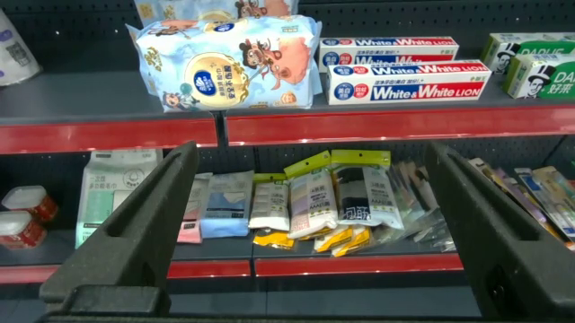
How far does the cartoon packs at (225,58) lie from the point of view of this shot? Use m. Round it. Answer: 0.35
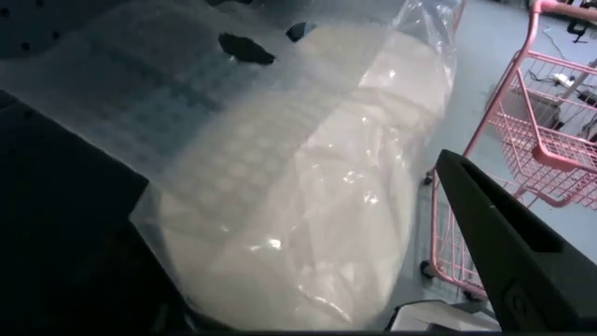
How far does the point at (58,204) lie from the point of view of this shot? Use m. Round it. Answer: 0.26
